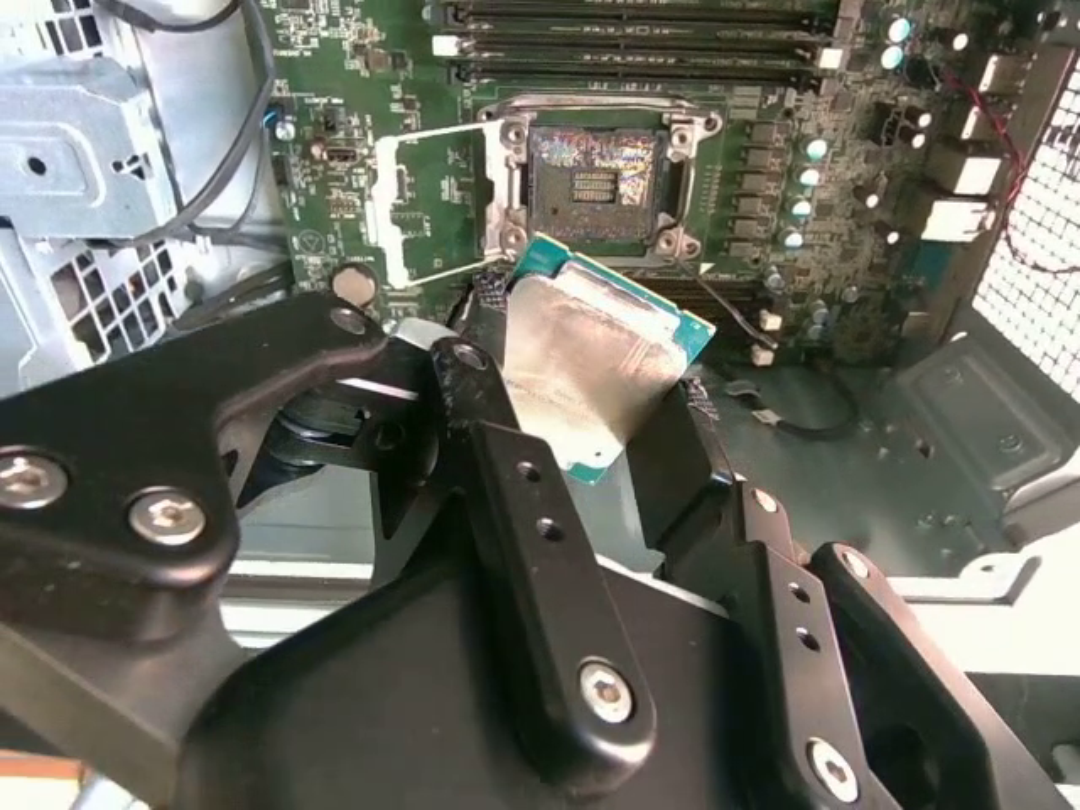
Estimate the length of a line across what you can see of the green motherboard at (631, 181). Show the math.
True span ~ 28.2 cm
Edges: (277, 181), (923, 181)
Span in the image = 923 - 277 = 646 px
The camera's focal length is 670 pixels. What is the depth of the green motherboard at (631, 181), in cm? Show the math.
Distance = focal length * true span / span in the image = 670 * 28.2 / 646 = 29.2 cm
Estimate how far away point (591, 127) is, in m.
0.281
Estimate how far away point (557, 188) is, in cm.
29.4
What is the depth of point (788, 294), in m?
0.314
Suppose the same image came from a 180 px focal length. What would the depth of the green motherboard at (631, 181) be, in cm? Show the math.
Distance = focal length * true span / span in the image = 180 * 28.2 / 646 = 7.9 cm
